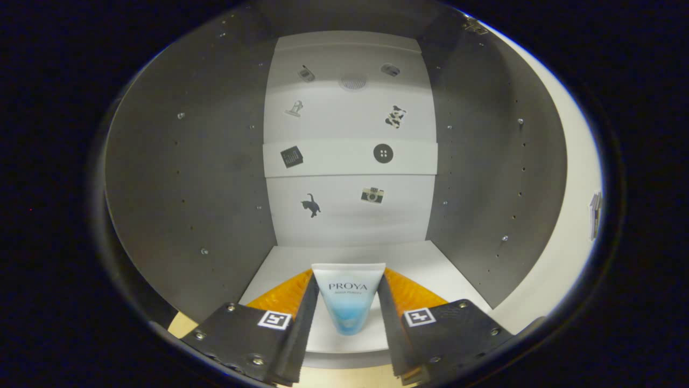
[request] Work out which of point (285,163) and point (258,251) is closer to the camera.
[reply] point (258,251)
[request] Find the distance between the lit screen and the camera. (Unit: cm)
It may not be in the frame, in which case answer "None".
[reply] None
